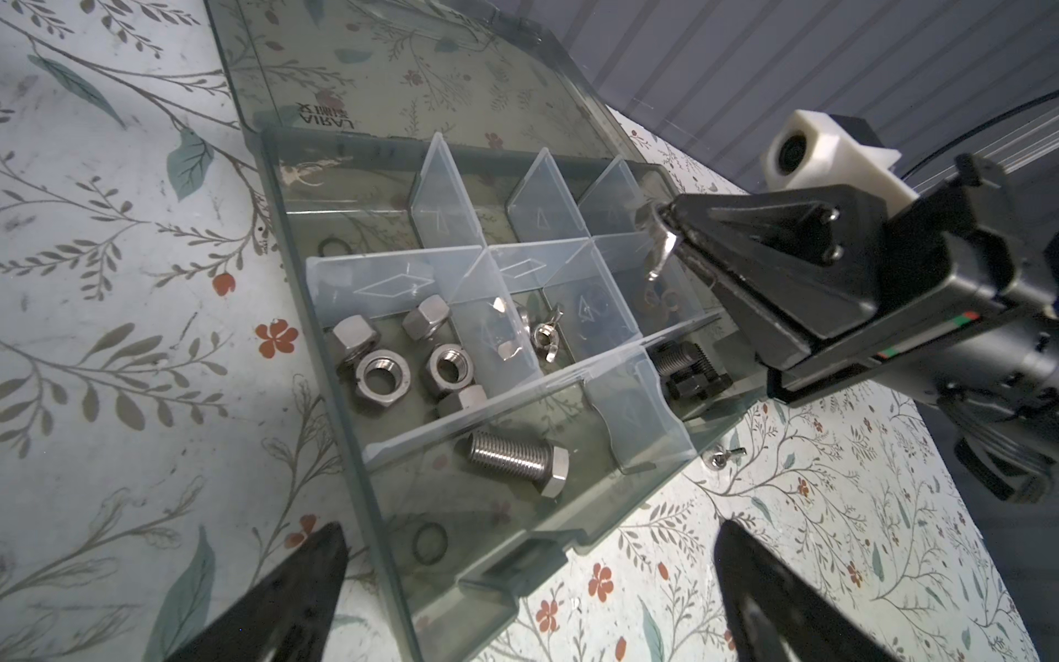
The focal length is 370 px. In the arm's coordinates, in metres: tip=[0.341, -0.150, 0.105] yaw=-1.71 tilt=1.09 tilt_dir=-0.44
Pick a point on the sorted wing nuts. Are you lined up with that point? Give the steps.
Sorted wing nuts: pixel (545, 338)
Spot straight below the gripper: (428, 552)
Gap right in the image ≈ 0.061 m
Gap up in the image ≈ 0.115 m
Image right, in the arm's axes = (cos(yaw), sin(yaw)) = (cos(-1.71), sin(-1.71)) = (-0.139, -0.990)
Image up, in the arm's axes = (-sin(yaw), cos(yaw)) = (0.990, -0.139)
Move = gap right × image right + gap up × image up = 0.061 × (-0.139, -0.990) + 0.115 × (0.990, -0.139) = (0.105, -0.076) m
New position = tip + move = (0.341, -0.150) + (0.105, -0.076) = (0.446, -0.226) m
Distance to move = √(0.105² + (-0.076)²) = 0.130 m
Lined up (within 0.02 m)? 0.130 ≥ 0.02, so no
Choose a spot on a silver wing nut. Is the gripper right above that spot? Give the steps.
Silver wing nut: pixel (668, 240)
Spot straight below the gripper: (428, 552)
Gap right in the image ≈ 0.055 m
Gap up in the image ≈ 0.105 m
Image right, in the arm's axes = (cos(yaw), sin(yaw)) = (cos(-1.71), sin(-1.71)) = (-0.139, -0.990)
Image up, in the arm's axes = (-sin(yaw), cos(yaw)) = (0.990, -0.139)
Move = gap right × image right + gap up × image up = 0.055 × (-0.139, -0.990) + 0.105 × (0.990, -0.139) = (0.096, -0.069) m
New position = tip + move = (0.341, -0.150) + (0.096, -0.069) = (0.437, -0.219) m
Distance to move = √(0.096² + (-0.069)²) = 0.118 m
Lined up (within 0.02 m)? 0.118 ≥ 0.02, so no
